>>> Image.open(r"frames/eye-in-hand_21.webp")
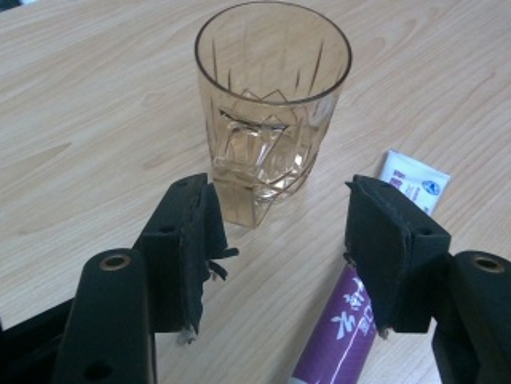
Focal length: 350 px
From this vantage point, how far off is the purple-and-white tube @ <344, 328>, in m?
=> 0.176 m
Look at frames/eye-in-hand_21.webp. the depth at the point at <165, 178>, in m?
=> 0.247 m
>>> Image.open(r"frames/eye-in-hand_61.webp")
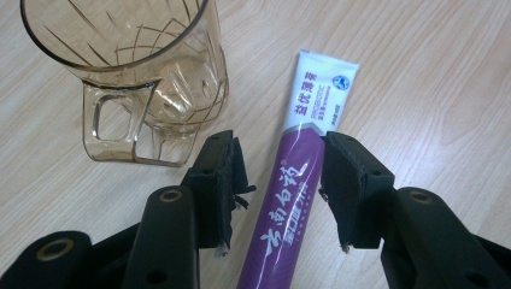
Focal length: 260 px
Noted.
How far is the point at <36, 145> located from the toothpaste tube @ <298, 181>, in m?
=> 0.194 m
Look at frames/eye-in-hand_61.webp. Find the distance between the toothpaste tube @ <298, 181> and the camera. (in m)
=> 0.159 m
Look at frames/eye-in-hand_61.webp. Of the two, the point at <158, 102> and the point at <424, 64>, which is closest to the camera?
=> the point at <158, 102>
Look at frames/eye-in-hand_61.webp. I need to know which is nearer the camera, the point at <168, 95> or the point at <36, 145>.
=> the point at <168, 95>
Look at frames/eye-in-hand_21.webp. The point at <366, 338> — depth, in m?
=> 0.176 m
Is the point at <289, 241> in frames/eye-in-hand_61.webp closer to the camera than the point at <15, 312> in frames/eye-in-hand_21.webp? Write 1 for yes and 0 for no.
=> 1
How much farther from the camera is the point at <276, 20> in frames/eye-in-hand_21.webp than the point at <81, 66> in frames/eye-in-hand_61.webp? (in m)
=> 0.099 m
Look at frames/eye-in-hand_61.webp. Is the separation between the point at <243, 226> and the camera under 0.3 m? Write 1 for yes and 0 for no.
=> 1
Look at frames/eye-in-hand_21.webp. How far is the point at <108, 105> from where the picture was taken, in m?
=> 0.279 m
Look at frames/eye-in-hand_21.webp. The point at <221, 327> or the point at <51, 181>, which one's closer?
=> the point at <221, 327>
